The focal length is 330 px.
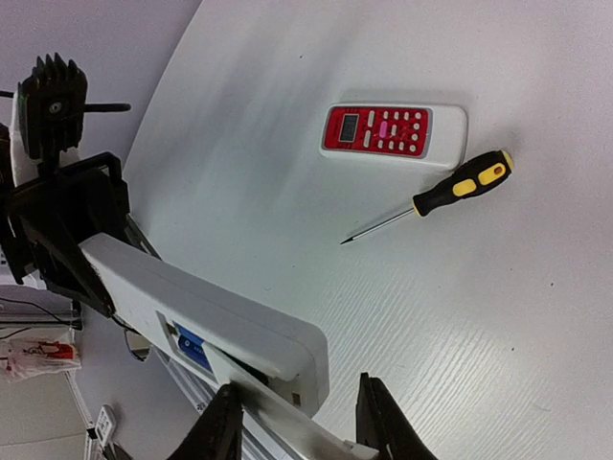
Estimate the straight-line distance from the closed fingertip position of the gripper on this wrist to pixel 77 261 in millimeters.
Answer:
129

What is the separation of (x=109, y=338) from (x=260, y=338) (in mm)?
604

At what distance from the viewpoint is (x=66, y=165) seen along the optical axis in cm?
18.5

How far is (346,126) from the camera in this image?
0.287 m

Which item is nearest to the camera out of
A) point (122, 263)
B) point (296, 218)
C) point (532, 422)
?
point (122, 263)

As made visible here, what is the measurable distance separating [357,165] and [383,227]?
64 millimetres

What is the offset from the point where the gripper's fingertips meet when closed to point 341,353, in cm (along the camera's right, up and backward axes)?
(3.8, -5.9, -19.0)

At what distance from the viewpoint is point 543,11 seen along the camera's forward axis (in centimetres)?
19.5

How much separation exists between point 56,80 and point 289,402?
0.168 metres

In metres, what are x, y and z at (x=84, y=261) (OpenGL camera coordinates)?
(-0.110, -0.016, -0.144)

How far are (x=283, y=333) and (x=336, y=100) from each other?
0.282 metres

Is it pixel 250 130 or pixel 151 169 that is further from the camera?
pixel 151 169

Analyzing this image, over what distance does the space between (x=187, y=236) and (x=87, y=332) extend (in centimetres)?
43.6

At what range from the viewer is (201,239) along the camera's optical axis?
1.362 feet

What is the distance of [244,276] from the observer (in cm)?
36.2

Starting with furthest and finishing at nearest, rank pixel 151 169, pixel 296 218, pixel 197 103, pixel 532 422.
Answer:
pixel 151 169
pixel 197 103
pixel 296 218
pixel 532 422

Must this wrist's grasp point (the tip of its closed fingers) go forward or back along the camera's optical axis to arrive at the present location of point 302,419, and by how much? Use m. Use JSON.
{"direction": "back", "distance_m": 0.023}

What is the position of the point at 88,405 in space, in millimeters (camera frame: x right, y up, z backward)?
(-521, -433, -618)

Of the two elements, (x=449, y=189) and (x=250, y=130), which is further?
(x=250, y=130)

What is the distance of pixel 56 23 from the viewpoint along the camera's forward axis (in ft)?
1.215

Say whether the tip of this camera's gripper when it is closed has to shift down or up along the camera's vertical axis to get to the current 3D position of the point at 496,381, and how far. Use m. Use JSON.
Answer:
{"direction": "down", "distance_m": 0.064}

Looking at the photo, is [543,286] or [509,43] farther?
[509,43]

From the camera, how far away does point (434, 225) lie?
0.818ft

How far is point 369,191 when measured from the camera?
286 millimetres

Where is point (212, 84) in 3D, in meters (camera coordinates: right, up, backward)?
(-0.130, 0.217, -0.447)

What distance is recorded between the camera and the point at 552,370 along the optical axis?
179 mm

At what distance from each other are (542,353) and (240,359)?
226 millimetres
